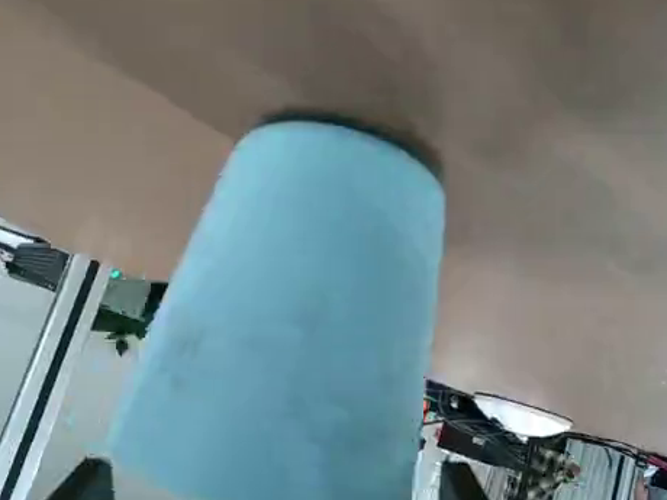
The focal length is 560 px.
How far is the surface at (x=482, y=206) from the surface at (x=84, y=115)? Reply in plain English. Straight-line distance, the surface at (x=482, y=206) to the surface at (x=84, y=115): 129 mm.
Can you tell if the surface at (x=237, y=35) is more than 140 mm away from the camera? Nope.
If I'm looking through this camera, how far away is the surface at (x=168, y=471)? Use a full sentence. Measured from the camera, the surface at (x=168, y=471) is 99 mm away.
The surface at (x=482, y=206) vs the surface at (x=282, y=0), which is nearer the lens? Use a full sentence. In the comparison between the surface at (x=482, y=206) and the surface at (x=282, y=0), the closer to the camera is the surface at (x=282, y=0).
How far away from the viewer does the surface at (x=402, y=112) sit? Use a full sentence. The distance from the camera to the surface at (x=402, y=112) is 123 mm.
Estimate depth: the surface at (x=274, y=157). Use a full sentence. The surface at (x=274, y=157) appears at a camera distance of 129 mm.
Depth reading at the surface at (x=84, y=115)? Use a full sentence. The estimated depth of the surface at (x=84, y=115) from the camera is 183 mm.
